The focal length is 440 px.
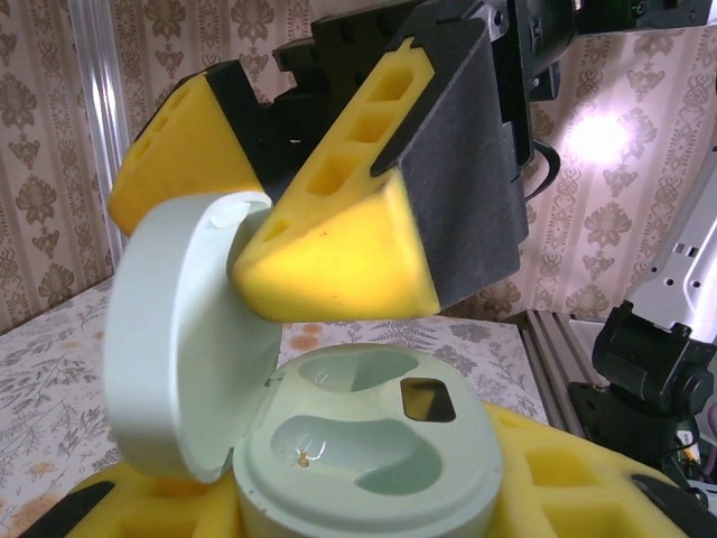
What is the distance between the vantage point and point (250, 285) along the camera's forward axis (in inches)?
3.22

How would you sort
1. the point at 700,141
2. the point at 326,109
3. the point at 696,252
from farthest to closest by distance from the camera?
the point at 700,141 > the point at 696,252 > the point at 326,109

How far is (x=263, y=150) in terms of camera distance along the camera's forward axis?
0.598 ft

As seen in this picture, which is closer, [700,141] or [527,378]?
[527,378]

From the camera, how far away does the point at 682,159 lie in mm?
616

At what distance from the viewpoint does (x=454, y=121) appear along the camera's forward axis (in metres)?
0.081

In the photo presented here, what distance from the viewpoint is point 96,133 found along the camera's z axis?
0.722 m

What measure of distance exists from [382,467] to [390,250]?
3.6cm

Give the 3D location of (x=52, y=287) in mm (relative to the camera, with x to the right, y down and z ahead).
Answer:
(-485, 28, 676)

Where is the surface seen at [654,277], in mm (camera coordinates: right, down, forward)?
(255, 7, 377)

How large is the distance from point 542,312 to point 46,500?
2.242ft

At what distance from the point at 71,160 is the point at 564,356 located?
31.54 inches

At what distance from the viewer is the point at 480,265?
0.098 meters

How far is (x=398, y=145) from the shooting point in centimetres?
7.7

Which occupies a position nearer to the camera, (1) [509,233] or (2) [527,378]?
(1) [509,233]

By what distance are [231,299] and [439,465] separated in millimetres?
43

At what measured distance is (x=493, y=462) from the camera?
6.1cm

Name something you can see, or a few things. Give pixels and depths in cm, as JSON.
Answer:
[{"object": "mint-green charging case", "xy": [370, 450], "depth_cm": 6.6}]
